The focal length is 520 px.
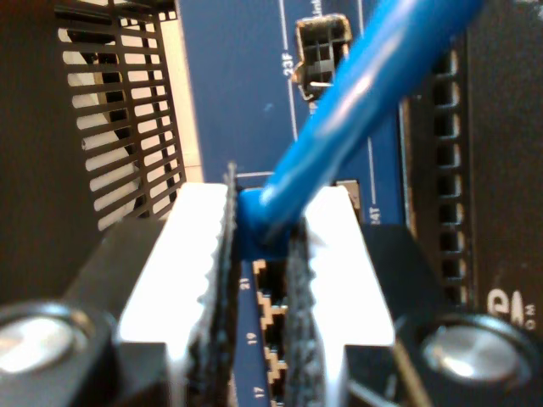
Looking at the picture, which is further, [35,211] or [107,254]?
[35,211]

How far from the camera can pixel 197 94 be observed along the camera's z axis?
0.120 meters

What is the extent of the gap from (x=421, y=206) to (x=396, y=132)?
0.058ft

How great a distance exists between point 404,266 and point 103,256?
0.048 metres

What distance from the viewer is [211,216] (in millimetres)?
95

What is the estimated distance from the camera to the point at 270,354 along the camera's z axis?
0.129 metres

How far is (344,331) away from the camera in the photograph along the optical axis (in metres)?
0.066

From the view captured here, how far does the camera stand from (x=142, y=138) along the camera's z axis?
1.658 ft

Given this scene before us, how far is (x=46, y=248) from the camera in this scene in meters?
0.341

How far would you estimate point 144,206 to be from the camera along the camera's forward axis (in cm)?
49.1

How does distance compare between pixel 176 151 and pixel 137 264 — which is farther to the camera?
pixel 176 151

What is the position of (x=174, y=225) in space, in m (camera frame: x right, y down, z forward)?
(-0.018, 0.004, 0.092)

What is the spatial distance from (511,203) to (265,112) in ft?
0.181

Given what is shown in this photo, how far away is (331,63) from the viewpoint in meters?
0.113

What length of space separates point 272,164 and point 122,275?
0.053m

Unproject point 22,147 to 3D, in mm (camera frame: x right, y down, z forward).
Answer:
(-158, -33, 323)

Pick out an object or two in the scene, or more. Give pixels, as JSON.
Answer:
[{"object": "cable", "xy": [356, 110]}]
